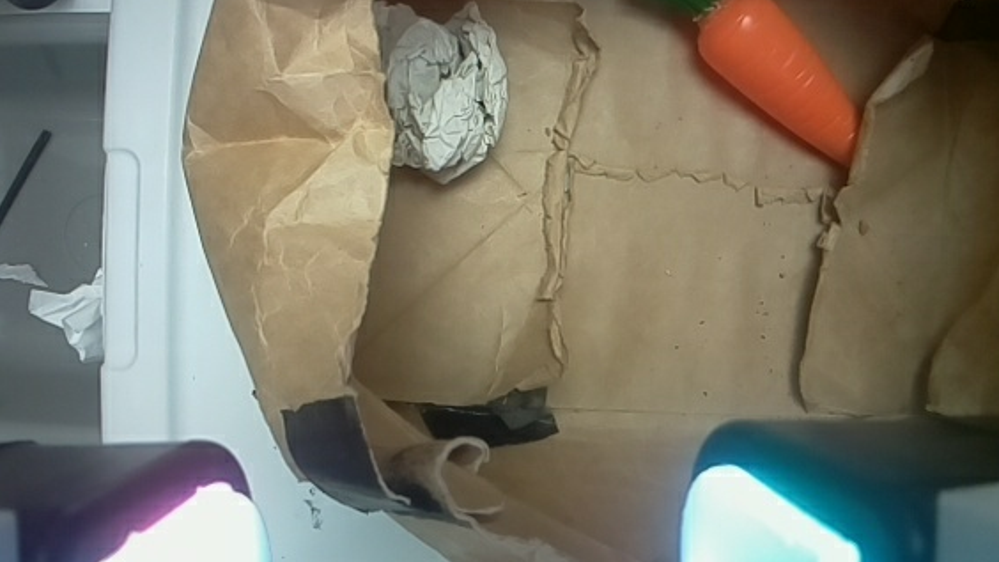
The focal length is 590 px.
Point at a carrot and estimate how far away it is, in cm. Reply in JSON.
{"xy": [776, 59], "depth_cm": 19.0}
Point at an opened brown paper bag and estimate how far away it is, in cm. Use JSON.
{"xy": [294, 160], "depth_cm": 11.7}
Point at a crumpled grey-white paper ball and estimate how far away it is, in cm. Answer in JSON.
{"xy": [445, 87], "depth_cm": 17.9}
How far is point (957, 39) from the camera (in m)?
0.204
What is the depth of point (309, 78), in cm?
11.2
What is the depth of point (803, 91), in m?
0.195
